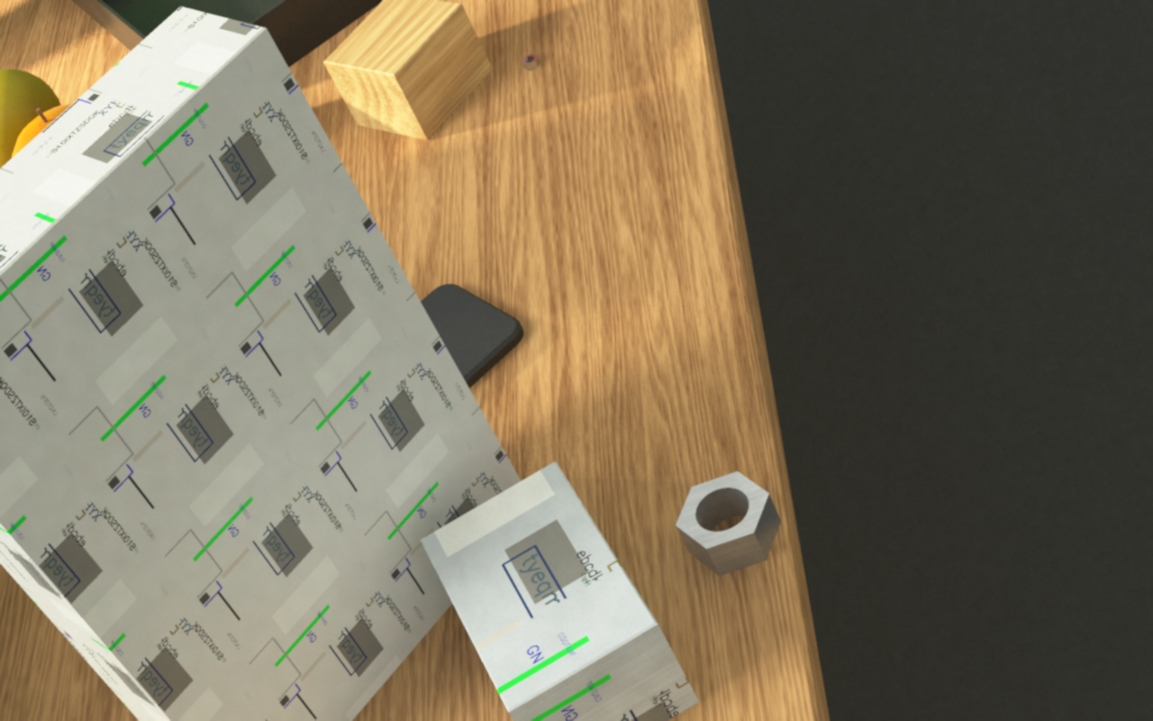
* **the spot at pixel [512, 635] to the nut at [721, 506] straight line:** 5.1 inches.
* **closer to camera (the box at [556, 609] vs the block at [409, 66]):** The box.
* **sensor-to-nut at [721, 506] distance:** 34.9 inches.
